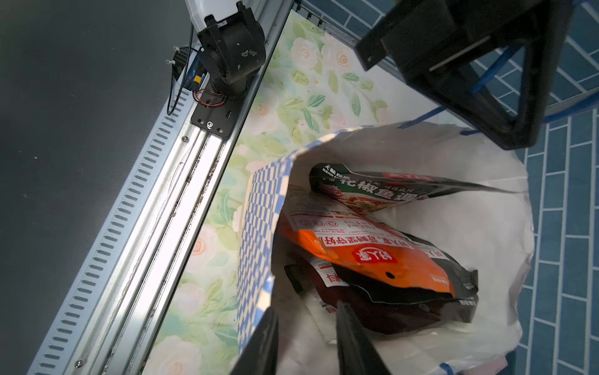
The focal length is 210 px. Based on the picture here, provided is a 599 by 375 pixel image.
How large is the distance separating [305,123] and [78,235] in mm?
434

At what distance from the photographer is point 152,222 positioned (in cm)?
35.9

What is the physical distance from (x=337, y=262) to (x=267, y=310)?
91 mm

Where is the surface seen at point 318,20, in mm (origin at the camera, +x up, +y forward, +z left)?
(401, 519, -39)

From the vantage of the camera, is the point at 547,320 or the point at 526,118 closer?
the point at 526,118

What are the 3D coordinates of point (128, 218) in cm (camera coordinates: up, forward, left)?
(-3.7, 35.0, 29.0)

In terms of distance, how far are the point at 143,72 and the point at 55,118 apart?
0.147 m

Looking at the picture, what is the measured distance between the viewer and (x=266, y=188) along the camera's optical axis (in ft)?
0.506

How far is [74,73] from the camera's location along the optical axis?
34.7 cm

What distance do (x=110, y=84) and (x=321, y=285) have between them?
1.511 feet

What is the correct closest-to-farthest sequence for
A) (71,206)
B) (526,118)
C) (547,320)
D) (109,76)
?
(526,118), (71,206), (109,76), (547,320)

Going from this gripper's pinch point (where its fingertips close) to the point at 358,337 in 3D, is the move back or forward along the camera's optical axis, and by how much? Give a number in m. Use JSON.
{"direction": "back", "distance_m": 0.024}

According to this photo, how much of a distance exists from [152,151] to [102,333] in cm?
27.8

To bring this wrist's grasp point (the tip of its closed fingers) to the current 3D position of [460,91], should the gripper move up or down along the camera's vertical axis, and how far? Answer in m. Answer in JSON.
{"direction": "up", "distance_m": 0.106}

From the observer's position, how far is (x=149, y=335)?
0.340 meters

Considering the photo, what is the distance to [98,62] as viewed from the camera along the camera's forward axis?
0.358 meters

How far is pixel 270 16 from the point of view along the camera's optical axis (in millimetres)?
463

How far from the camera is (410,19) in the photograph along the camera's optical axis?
103 millimetres

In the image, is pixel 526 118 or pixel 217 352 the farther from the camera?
pixel 217 352

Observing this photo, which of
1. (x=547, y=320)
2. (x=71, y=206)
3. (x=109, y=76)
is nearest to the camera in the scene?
(x=71, y=206)

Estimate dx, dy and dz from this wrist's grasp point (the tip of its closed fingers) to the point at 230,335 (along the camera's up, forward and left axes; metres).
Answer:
(-0.184, 0.279, 0.129)

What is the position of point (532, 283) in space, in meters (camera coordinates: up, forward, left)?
(-0.195, 0.497, -0.546)

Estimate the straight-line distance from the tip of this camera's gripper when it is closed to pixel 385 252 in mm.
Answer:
124

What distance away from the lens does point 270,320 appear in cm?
8.4

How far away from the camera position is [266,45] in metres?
0.454

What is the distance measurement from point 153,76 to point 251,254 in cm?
40.5

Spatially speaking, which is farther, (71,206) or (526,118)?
(71,206)
